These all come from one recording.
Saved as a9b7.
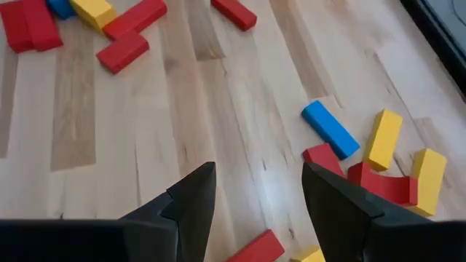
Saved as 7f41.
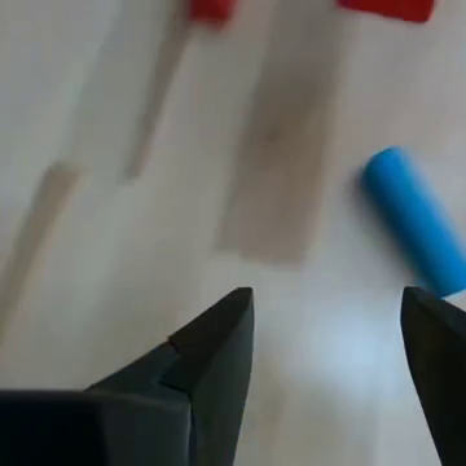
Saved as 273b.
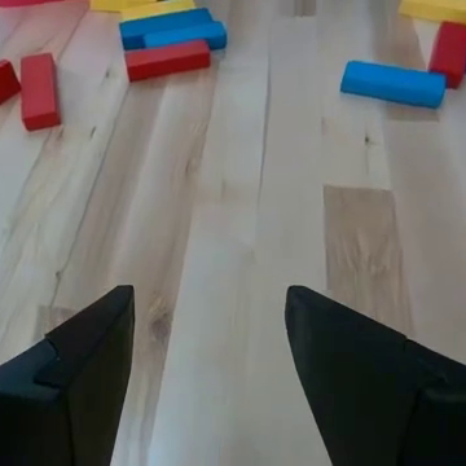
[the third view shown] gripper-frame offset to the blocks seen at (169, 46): left by 1.4 cm, up by 8.9 cm, forward by 32.2 cm
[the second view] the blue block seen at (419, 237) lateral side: right
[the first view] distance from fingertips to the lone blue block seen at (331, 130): 19.7 cm
